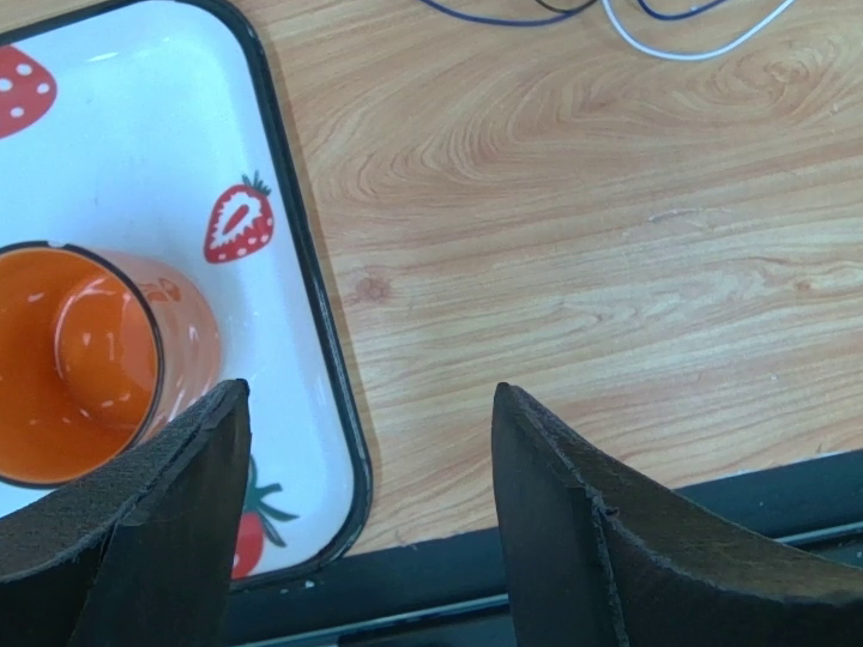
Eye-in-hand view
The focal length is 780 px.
### To tow the strawberry-print tray at x=83, y=131 toward the nearer side edge of the picture, do you pull it right?
no

### Would a gripper starting at the right edge of the image have less or more risk of hitting the orange cup at x=72, y=338 than one at the left edge?
less

